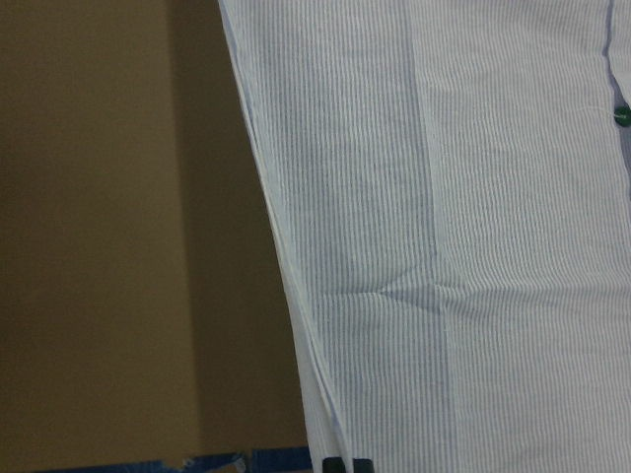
Tell me how far into the scene point (46, 459) sits, measured from the camera.
Answer:
Approximately 7.5 in
From the camera's viewpoint, is point (395, 274) closer in than point (76, 363)?
Answer:
Nope
Let me know the depth of point (350, 313).
Answer:
Approximately 8.9 in
does point (522, 442) sit closer to the lens than point (173, 447) does
Answer:
Nope
Depth of point (60, 121) from the viewer?
Answer:
Approximately 8.5 in
